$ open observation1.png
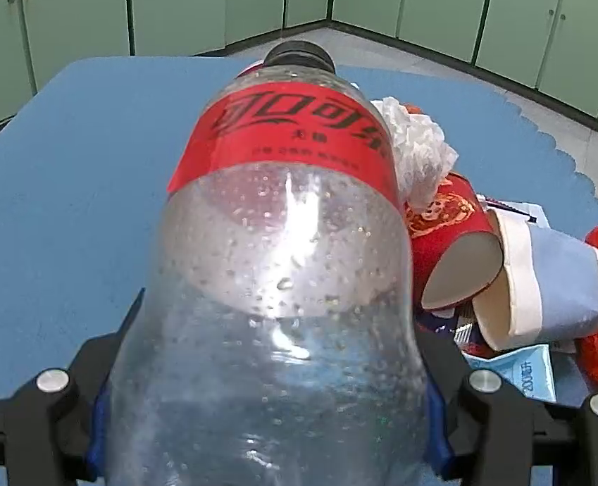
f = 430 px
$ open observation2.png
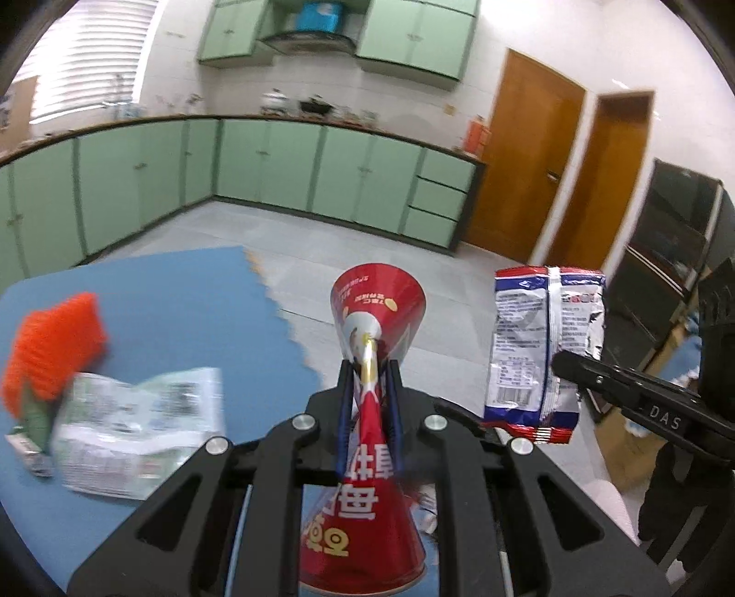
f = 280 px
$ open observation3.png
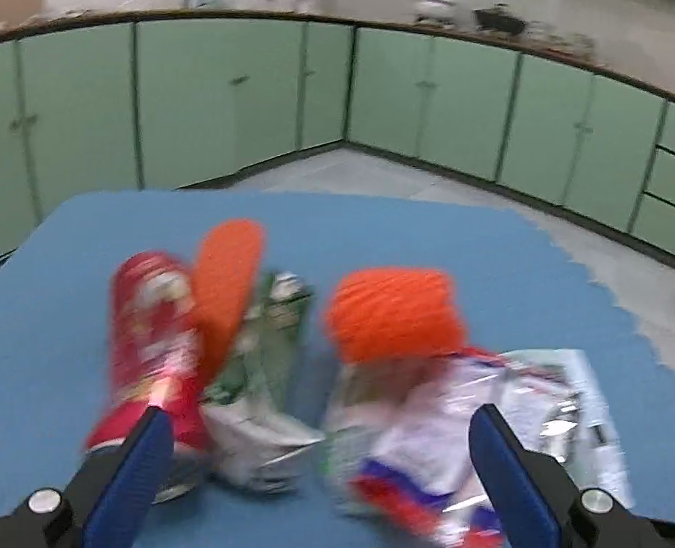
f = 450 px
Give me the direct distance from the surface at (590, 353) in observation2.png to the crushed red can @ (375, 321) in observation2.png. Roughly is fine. Roughly 144 mm in a straight line.
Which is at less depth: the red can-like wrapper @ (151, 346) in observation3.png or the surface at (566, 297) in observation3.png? The red can-like wrapper @ (151, 346) in observation3.png is closer.
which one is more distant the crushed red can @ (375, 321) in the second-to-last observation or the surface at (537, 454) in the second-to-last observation The crushed red can @ (375, 321) in the second-to-last observation is further away.
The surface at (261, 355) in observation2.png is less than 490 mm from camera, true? yes
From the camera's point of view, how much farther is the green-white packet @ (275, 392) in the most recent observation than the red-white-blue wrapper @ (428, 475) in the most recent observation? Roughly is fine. My estimate is 39 mm.
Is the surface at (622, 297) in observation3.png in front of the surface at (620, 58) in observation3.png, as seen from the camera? yes
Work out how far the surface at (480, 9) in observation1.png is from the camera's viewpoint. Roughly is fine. The depth is 1794 mm.
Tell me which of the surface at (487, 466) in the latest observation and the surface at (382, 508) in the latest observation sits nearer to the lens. The closer one is the surface at (487, 466) in the latest observation.
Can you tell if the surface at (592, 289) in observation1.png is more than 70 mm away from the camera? yes
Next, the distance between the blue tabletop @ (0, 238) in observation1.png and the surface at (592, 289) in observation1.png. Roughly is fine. Just about 352 mm.
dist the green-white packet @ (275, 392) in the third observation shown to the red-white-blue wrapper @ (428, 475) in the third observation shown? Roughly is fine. About 85 mm, straight-line.
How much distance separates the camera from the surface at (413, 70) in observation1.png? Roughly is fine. That's 1966 mm.
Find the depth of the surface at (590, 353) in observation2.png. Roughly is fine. I'd estimate 140 mm.
